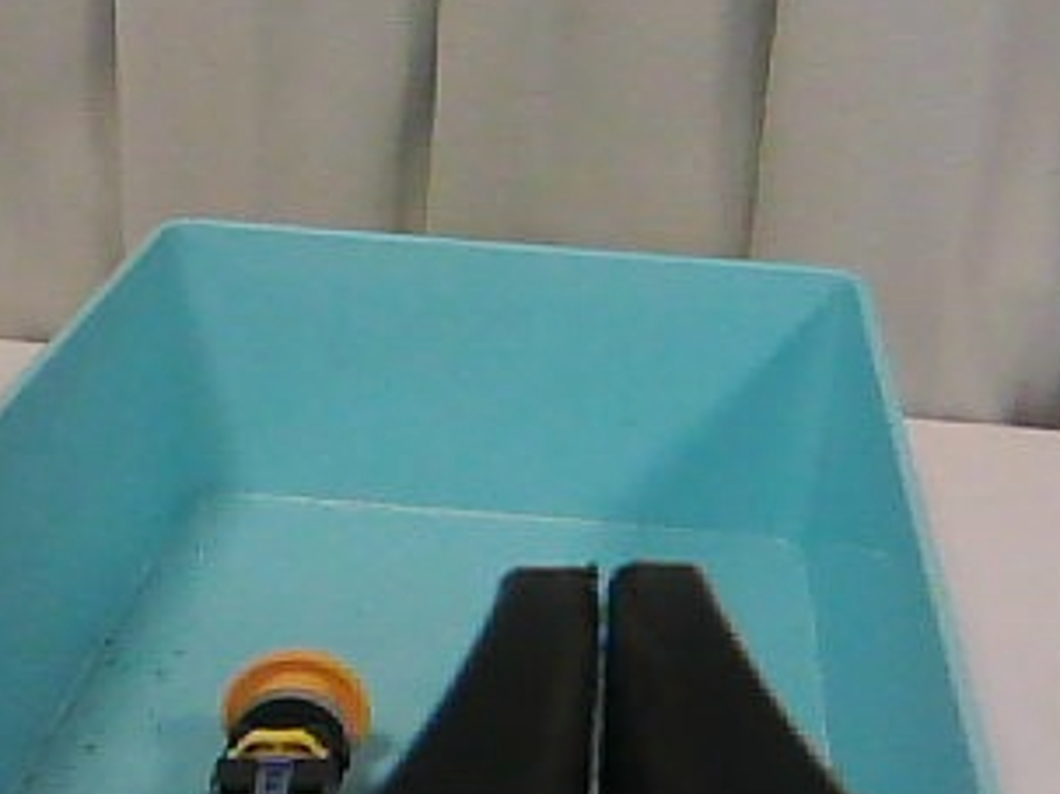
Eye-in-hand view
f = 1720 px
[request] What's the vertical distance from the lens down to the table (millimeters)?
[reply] 308
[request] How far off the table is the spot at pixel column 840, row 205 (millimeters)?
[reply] 95
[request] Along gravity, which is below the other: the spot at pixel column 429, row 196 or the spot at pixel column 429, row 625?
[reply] spot at pixel column 429, row 625
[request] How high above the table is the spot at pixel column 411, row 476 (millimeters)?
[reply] 16
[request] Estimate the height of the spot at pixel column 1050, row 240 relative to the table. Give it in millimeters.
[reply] 81
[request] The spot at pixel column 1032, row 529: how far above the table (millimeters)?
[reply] 0
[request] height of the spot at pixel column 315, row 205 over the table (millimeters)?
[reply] 72
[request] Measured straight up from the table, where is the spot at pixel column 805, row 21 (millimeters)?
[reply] 166
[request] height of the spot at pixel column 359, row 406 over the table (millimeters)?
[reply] 41
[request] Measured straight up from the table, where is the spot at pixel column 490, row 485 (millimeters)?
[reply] 15
